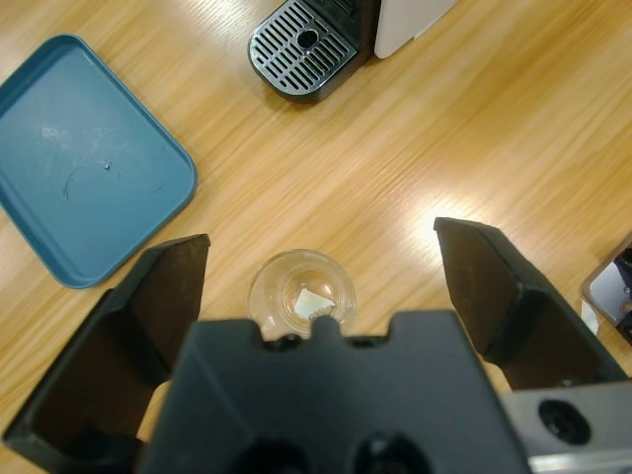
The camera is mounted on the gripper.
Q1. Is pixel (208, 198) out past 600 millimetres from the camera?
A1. no

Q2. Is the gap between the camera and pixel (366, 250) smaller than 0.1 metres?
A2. no

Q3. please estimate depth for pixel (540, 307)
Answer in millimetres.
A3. 72 millimetres

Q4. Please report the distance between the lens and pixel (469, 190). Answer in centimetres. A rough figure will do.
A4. 27 centimetres

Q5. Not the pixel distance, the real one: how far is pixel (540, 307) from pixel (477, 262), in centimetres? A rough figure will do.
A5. 2 centimetres

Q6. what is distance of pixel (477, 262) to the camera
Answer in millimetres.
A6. 90 millimetres

